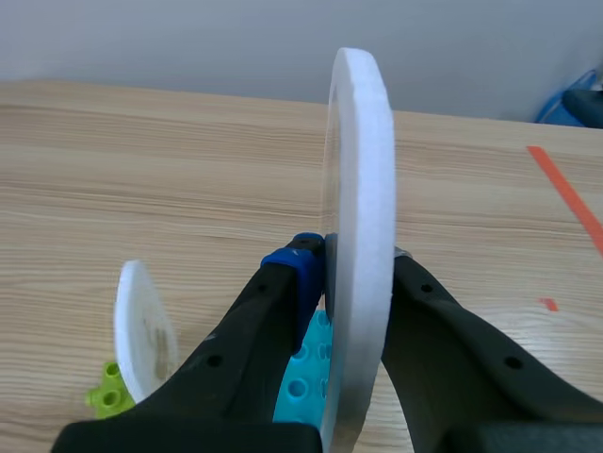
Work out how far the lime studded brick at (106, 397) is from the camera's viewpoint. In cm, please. 20.6 centimetres
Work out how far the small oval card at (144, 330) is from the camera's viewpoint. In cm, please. 17.3 centimetres
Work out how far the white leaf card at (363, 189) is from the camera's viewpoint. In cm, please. 8.6 centimetres
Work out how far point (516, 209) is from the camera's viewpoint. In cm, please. 35.9 centimetres
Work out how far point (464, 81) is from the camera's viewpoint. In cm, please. 127.5 centimetres
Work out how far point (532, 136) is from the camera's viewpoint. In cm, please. 46.6 centimetres
